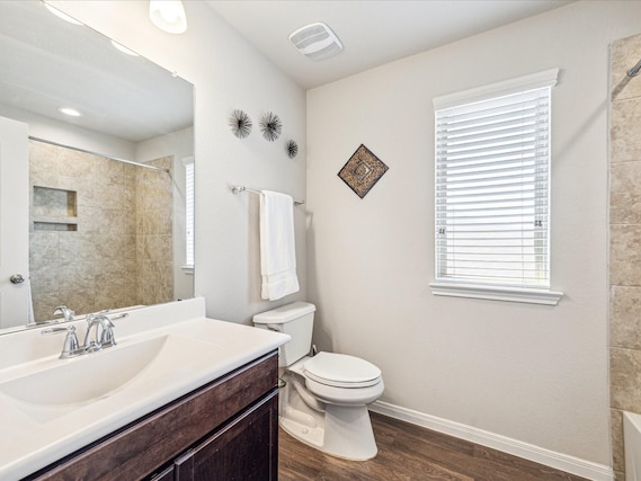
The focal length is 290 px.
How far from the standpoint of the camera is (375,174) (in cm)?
198

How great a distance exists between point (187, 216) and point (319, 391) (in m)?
1.14

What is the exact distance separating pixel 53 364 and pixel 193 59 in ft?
4.61

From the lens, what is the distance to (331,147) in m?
2.18

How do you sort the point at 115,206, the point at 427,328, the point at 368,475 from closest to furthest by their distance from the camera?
the point at 115,206
the point at 368,475
the point at 427,328

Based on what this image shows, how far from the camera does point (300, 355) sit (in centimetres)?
189

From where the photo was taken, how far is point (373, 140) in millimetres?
1998

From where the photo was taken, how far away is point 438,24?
1.60 metres

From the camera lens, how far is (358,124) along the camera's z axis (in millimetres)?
2054

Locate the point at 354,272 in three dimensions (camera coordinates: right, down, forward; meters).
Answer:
(0.25, 0.23, 2.10)

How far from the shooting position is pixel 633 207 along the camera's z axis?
1328 millimetres

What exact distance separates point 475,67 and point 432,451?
2199 millimetres

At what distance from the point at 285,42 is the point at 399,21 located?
2.17ft

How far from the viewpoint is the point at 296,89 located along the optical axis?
2199 mm

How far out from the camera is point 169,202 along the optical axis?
1368mm

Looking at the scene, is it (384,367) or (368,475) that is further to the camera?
(384,367)

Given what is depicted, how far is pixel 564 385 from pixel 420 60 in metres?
2.01

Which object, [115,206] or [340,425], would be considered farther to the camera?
[340,425]

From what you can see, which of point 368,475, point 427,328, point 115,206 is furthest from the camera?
point 427,328

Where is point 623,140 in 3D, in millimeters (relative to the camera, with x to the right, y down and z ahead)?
(1414, -467, 1346)

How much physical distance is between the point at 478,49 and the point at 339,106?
0.91m

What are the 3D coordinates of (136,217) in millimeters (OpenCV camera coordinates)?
(-771, -95, 1239)
